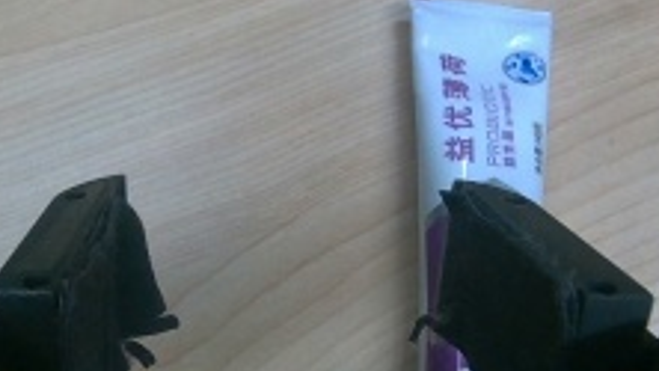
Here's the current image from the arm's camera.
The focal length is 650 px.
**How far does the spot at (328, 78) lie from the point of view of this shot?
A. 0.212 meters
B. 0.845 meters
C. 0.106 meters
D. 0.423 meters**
A

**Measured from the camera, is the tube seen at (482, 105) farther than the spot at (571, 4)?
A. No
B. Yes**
A

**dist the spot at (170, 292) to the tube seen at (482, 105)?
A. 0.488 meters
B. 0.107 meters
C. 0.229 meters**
B

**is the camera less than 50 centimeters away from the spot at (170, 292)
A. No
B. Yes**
B

